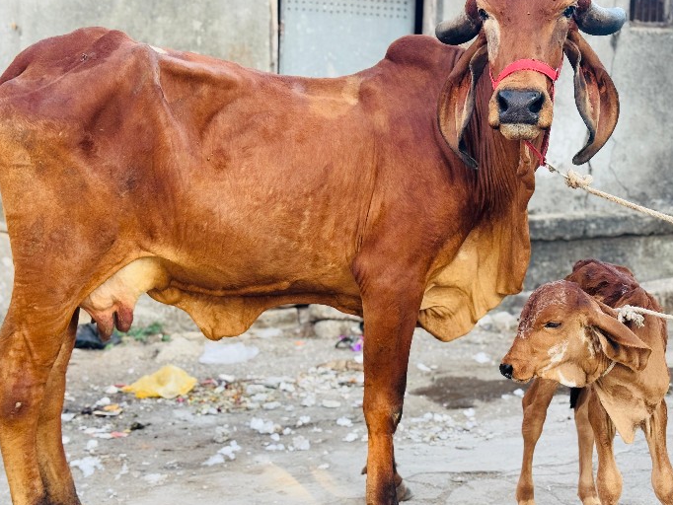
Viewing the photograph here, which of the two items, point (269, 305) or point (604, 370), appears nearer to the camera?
point (604, 370)

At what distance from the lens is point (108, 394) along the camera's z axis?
6.18 meters

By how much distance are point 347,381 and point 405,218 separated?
8.55 feet

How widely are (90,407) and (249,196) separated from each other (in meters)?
2.49

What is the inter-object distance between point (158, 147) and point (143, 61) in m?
0.33

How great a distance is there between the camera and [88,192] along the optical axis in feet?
12.4

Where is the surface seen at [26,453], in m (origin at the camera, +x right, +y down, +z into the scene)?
(-1.16, 0.75, 3.81)

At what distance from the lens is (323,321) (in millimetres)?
7431

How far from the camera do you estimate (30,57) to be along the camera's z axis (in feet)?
13.0

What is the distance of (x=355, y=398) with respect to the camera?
240 inches

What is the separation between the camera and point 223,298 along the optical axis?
4.28 meters

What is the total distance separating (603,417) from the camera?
12.1 ft

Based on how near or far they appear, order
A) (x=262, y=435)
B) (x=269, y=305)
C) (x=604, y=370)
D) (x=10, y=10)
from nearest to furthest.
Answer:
1. (x=604, y=370)
2. (x=269, y=305)
3. (x=262, y=435)
4. (x=10, y=10)

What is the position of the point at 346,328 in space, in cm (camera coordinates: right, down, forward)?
(7, 55, 736)

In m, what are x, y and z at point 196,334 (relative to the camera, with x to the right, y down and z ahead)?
(-0.99, 0.59, 7.26)

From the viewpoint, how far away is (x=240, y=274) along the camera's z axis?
13.4 feet

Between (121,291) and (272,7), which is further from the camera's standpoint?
(272,7)

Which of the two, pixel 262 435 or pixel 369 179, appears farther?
pixel 262 435

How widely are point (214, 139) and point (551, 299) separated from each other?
141 cm

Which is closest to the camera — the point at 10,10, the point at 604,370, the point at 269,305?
the point at 604,370

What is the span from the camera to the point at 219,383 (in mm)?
6422

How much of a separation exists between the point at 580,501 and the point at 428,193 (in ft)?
4.89

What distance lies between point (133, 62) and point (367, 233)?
3.65ft
